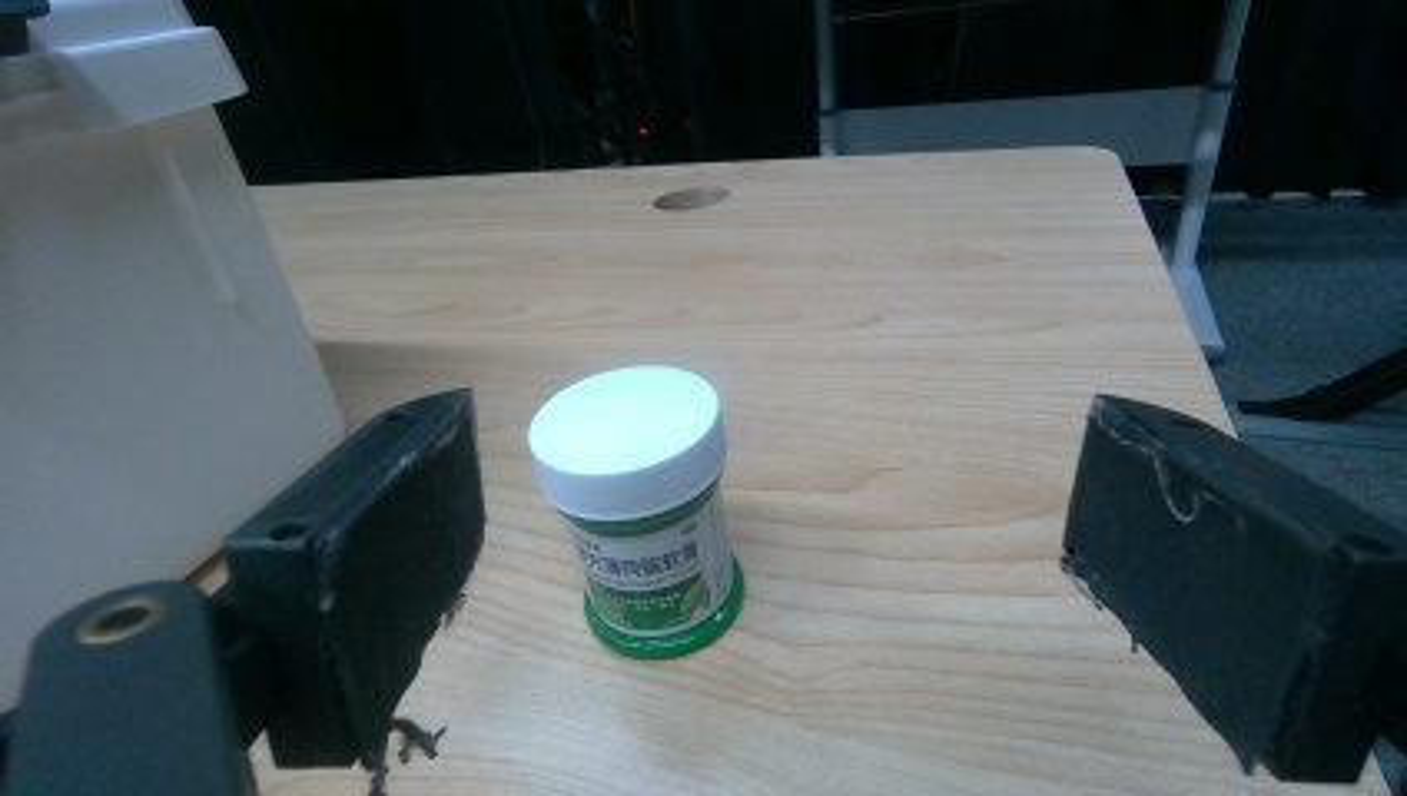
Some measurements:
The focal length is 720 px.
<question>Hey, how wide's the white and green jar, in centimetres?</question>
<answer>3.1 cm</answer>
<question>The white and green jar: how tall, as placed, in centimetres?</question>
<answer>5.4 cm</answer>
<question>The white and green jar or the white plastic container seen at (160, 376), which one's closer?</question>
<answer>the white and green jar</answer>
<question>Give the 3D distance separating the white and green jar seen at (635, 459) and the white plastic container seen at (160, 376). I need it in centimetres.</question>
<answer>13.8 cm</answer>
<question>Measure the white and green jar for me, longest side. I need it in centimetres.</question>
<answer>6.5 cm</answer>
